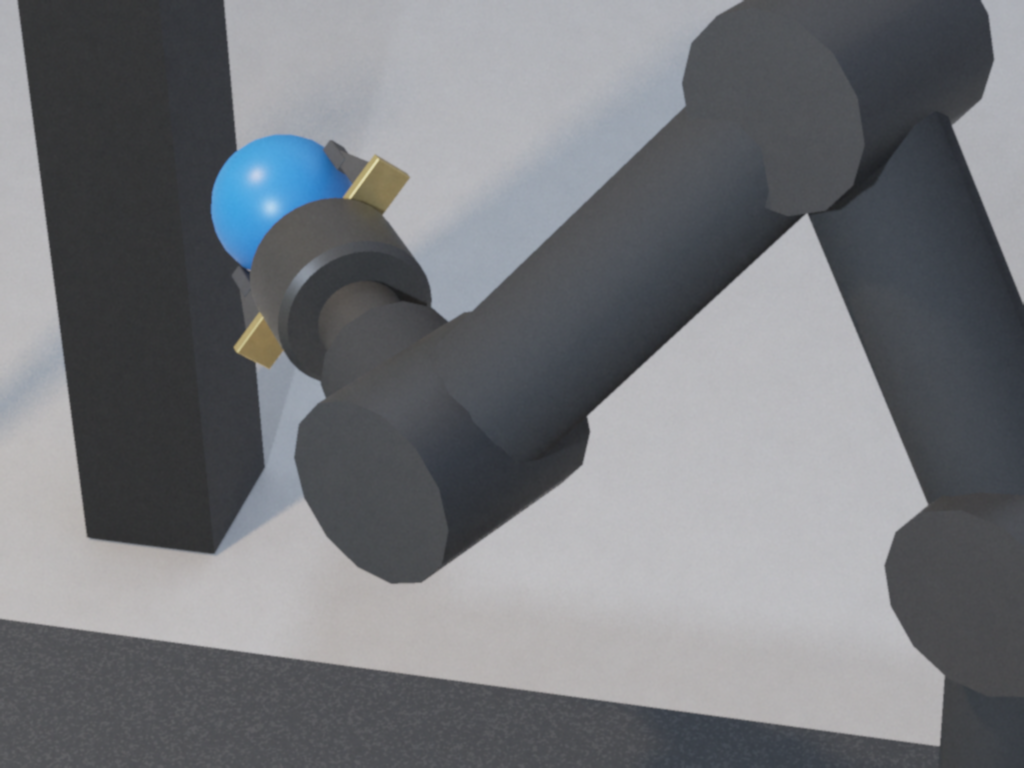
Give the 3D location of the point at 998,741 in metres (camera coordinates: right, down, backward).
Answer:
(0.206, 0.151, -1.193)

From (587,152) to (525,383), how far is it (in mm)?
2421

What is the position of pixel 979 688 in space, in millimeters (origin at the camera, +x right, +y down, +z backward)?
(193, 126, -1166)

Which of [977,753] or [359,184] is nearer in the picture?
[977,753]

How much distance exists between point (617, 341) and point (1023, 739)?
9.54 inches

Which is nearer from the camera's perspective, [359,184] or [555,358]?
[555,358]

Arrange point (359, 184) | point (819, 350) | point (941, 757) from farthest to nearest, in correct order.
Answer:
point (819, 350), point (359, 184), point (941, 757)

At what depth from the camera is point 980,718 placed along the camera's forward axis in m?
1.19

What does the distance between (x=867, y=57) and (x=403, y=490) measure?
0.26m

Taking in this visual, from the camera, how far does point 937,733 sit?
2571mm

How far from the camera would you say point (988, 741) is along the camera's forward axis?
1196 mm

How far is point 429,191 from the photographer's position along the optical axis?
3.49 metres

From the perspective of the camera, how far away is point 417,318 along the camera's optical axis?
124.4cm

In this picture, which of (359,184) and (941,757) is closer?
(941,757)

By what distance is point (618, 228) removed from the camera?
3.748 feet

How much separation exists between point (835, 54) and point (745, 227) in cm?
9.2

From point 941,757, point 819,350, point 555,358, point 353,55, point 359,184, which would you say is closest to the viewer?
point 555,358

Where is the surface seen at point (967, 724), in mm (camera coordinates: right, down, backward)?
(194, 145, -1200)

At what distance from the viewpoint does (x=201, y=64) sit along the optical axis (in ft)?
8.67

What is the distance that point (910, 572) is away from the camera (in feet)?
3.82

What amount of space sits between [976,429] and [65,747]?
19.84 inches

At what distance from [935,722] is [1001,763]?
1406 millimetres

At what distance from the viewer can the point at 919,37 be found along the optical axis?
110.5 centimetres
